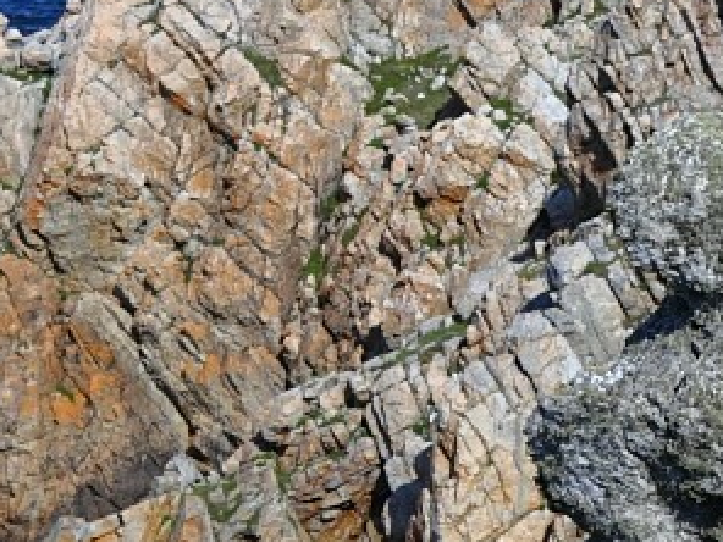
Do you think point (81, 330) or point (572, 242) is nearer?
point (572, 242)

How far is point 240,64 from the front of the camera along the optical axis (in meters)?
55.7

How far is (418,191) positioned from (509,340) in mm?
9956

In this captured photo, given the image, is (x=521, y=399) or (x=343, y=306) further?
(x=343, y=306)

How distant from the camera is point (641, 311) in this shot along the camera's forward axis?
4226 cm

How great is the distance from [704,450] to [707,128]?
347 cm

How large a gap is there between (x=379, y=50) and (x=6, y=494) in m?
12.9

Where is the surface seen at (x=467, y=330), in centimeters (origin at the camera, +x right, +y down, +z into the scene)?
(189, 107, 4668)

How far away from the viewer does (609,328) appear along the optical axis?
42.4 metres

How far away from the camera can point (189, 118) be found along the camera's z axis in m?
55.6

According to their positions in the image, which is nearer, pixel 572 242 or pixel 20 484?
pixel 572 242

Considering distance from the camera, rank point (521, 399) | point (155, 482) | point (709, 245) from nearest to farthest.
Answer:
point (709, 245) < point (521, 399) < point (155, 482)

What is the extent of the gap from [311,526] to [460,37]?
13157mm

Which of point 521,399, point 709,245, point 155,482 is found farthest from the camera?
point 155,482

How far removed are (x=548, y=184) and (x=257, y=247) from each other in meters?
6.63

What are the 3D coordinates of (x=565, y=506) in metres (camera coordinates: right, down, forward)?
(2.18, 2.54, 28.19)

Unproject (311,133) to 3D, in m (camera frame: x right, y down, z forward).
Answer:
(-1.08, -2.99, 55.52)

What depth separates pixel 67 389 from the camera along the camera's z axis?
55.3 metres

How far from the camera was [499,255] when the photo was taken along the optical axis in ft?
170

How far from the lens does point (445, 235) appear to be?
2083 inches

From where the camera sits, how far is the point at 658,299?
41997 millimetres

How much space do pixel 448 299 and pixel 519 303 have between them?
19.1ft

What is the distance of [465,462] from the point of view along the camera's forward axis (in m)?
43.0
